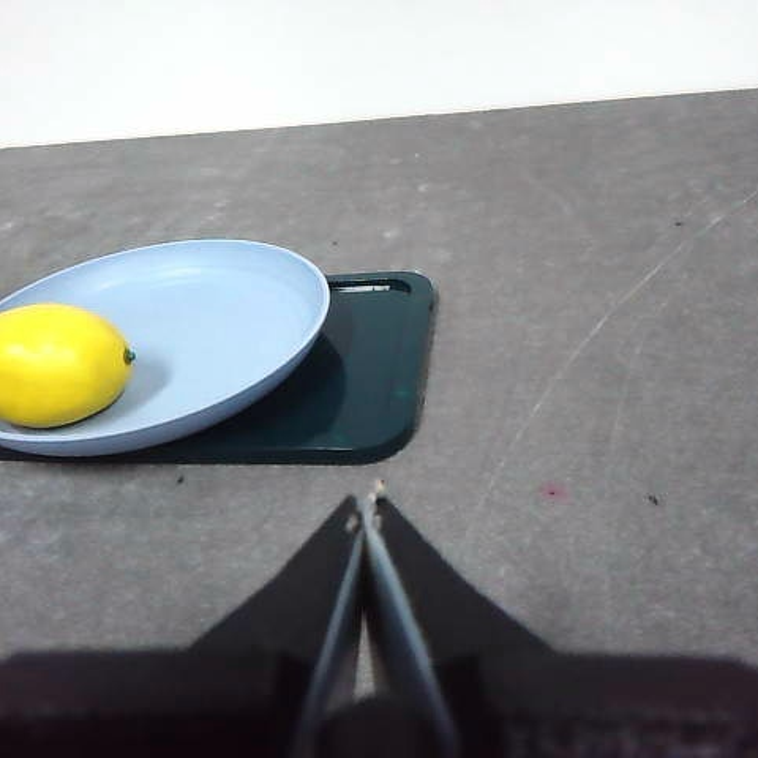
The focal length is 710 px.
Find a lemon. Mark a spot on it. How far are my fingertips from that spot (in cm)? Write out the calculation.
Where the fingertips would meet: at (370, 547), depth ≈ 12.3 cm
Lemon: at (48, 363), depth ≈ 31.1 cm
Forward = object depth − fingertip depth = 31.1 − 12.3 = 18.8 cm
Right of the fingertips ≈ -13.9 cm
Down from the fingertips ≈ -3.5 cm
Total distance = √(forward² + right² + down²) = √(18.8² + (-13.9)² + (-3.5)²) = 23.6 cm
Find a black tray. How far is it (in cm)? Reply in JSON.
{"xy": [346, 406], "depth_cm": 33.7}
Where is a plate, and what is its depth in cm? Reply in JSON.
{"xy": [220, 316], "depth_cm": 40.8}
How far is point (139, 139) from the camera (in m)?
0.766
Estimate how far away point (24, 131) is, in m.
0.789
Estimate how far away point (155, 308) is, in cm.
42.3
